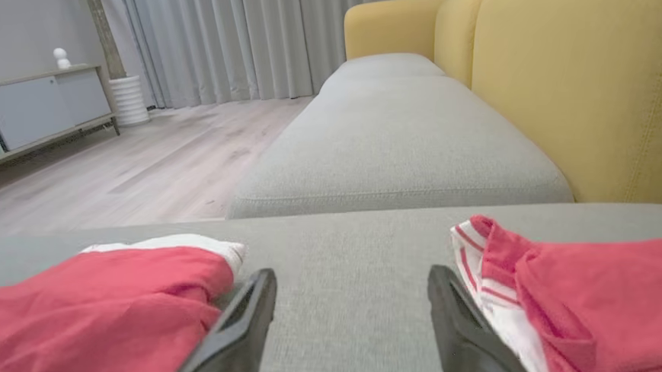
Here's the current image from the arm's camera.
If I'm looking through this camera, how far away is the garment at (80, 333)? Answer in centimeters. 17.7
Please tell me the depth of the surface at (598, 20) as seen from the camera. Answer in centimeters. 55.4
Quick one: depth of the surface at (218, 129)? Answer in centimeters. 272.1
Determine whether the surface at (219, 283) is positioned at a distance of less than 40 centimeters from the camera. yes
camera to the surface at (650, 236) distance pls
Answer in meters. 0.318
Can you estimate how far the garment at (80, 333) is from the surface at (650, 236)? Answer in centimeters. 43.6
